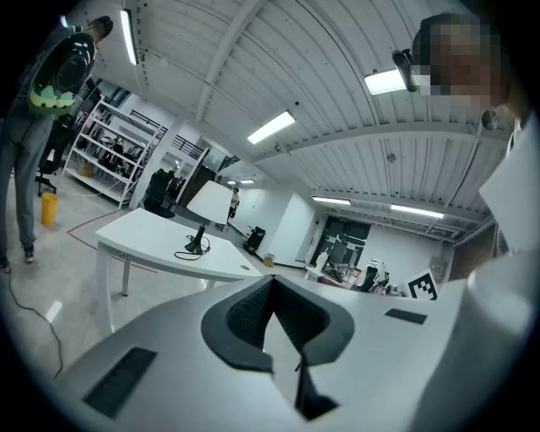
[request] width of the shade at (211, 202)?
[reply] Just about 16.7 centimetres.
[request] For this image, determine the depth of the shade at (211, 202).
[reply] Roughly 55.8 centimetres from the viewpoint.
